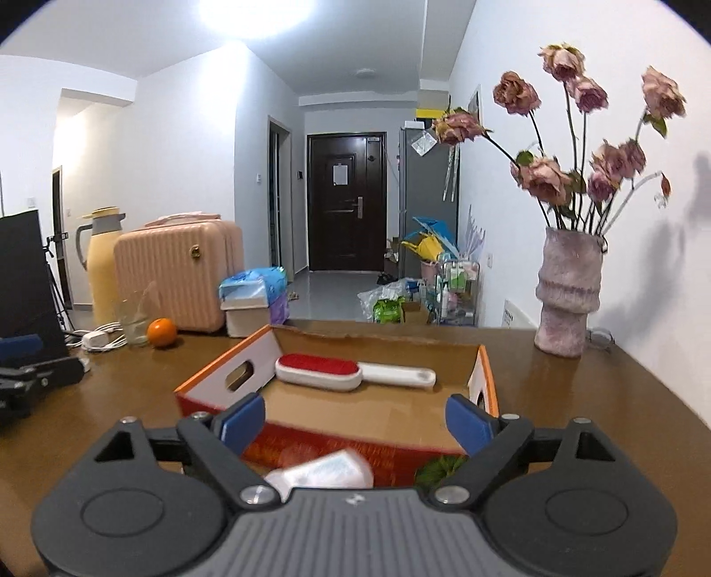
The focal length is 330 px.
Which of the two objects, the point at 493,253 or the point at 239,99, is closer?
the point at 493,253

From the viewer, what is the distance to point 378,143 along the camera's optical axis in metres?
4.328

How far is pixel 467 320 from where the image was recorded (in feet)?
6.939

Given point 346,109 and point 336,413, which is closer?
point 336,413

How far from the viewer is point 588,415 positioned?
0.367 meters

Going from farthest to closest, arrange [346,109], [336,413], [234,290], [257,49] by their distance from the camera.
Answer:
1. [346,109]
2. [257,49]
3. [234,290]
4. [336,413]

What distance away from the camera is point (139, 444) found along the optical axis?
2.66 inches

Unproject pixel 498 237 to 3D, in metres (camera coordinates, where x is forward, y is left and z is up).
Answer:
(1.680, -0.786, 0.464)

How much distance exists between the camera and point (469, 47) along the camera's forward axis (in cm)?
175.2

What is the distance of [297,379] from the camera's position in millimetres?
458

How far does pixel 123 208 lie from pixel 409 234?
299.3 centimetres

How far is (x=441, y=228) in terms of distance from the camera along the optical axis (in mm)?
2580

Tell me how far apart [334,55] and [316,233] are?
105.91 inches

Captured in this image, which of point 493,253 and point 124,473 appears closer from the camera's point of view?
point 124,473

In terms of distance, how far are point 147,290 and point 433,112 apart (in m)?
3.134

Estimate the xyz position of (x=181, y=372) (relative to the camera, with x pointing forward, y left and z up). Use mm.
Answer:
(497, 297, -87)

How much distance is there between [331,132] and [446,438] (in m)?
4.957

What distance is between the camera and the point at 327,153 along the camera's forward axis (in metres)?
4.468

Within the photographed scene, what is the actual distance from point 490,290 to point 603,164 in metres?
1.501

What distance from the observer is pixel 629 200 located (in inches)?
20.36

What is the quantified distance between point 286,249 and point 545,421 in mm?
4101

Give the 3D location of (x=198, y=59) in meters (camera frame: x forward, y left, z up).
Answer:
(2.179, 1.550, 2.553)

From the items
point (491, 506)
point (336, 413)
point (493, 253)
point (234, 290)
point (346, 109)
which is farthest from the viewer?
point (346, 109)
